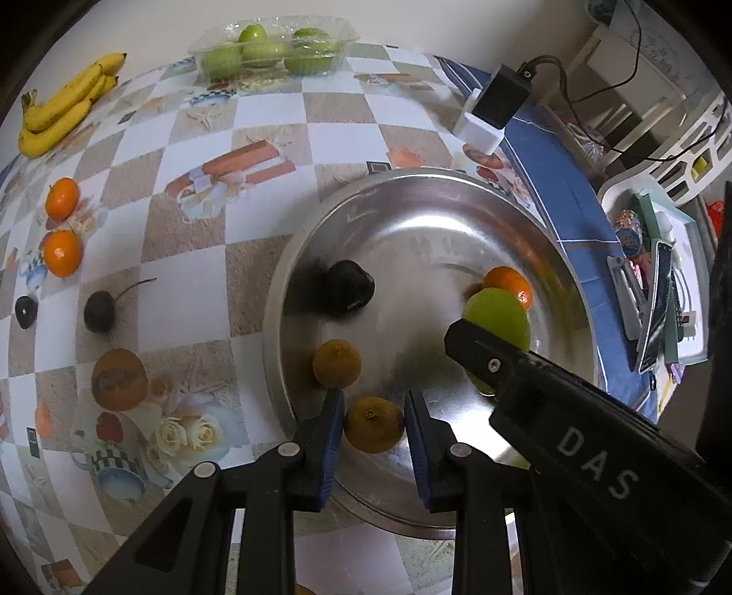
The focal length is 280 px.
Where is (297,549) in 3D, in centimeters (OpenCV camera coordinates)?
(-4.4, 13.4, 12.2)

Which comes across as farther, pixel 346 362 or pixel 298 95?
pixel 298 95

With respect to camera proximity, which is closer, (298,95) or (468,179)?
(468,179)

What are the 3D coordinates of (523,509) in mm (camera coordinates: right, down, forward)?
(42, 52, 57)

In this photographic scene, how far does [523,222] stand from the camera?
0.191 meters

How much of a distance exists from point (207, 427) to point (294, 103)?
284 millimetres

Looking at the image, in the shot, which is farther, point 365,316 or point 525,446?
point 365,316

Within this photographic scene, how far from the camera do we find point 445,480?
0.217 feet

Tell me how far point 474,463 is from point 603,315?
288 millimetres

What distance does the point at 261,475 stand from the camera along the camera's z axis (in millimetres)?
62

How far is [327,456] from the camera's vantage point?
0.254ft

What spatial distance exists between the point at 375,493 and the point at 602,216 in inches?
18.11

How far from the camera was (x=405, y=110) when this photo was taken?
23.7cm

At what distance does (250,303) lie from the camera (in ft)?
0.510

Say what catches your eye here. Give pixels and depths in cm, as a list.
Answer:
- brownish-yellow fruit (373, 424): 10.8 cm
- steel bowl (412, 215): 18.6 cm
- dark fruit (350, 286): 15.0 cm

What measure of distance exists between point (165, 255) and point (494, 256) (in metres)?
0.242

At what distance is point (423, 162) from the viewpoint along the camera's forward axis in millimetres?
217

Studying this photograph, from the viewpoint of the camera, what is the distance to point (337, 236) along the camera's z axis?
0.158 m
